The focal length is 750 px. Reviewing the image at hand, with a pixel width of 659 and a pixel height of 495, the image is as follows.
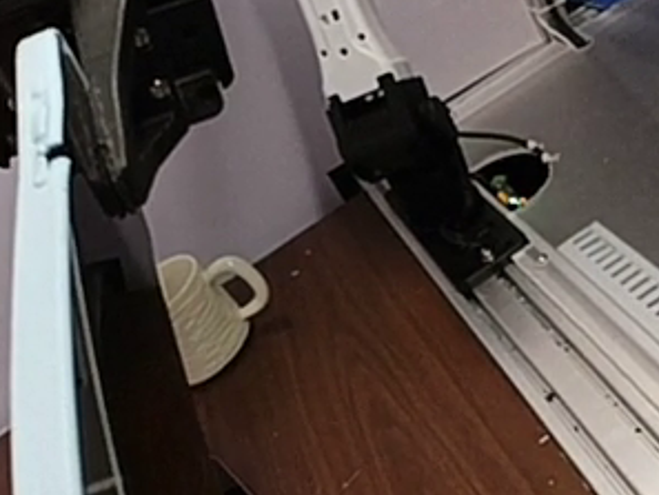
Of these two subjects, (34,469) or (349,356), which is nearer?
(34,469)

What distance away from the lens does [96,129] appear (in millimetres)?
194

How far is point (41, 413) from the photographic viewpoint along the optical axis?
0.355ft

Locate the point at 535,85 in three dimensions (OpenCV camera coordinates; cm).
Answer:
(22.2, -17.5, 77.2)

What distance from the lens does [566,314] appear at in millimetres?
500

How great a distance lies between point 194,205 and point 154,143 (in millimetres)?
589

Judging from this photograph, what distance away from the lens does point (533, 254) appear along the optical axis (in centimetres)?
56.7

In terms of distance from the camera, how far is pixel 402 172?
604 mm

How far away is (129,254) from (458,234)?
46.4 centimetres

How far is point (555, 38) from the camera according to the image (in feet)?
2.66

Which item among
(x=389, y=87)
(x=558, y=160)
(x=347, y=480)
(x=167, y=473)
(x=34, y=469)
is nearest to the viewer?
(x=34, y=469)

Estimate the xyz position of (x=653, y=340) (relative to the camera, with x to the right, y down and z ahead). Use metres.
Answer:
(0.205, 0.060, 0.441)

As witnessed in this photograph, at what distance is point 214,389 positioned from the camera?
2.172 ft

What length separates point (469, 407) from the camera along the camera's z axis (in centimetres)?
48.9

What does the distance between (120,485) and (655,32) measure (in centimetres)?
77.0

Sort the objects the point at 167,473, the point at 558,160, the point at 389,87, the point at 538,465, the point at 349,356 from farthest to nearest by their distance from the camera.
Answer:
the point at 558,160 → the point at 349,356 → the point at 389,87 → the point at 538,465 → the point at 167,473

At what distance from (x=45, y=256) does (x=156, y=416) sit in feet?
0.13

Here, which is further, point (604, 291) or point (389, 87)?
point (389, 87)

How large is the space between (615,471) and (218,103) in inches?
11.84

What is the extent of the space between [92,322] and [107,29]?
4.71 inches

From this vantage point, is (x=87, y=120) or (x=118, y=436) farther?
(x=87, y=120)

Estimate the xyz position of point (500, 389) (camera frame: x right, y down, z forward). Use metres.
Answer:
(0.114, 0.095, 0.485)

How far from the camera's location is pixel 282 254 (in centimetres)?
78.6
